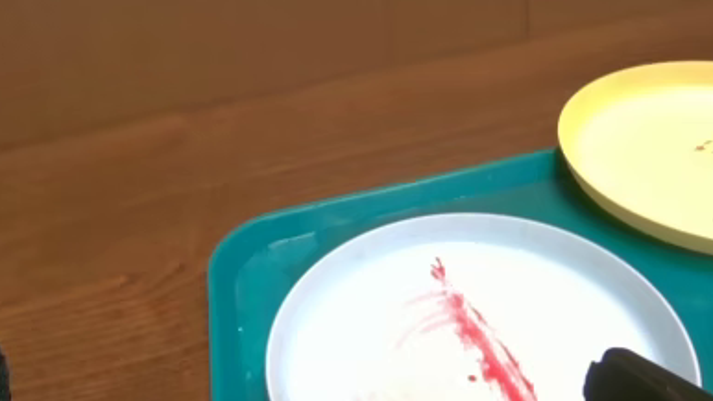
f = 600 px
Prompt: Distance of the turquoise tray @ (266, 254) from the lens? Roughly is fine. Use a full sentence.
Response: The turquoise tray appears at a camera distance of 39 cm.

Prompt: What's the distance between the gripper's fingertips and the plate @ (451, 318)? Roughly is fine. Use a full sentence.
Response: The Euclidean distance from the gripper fingertips to the plate @ (451, 318) is 23 cm.

Prompt: can u tell if the turquoise tray is left or right of gripper
Use a full sentence.
Response: Relative to the gripper, the turquoise tray is on the left.

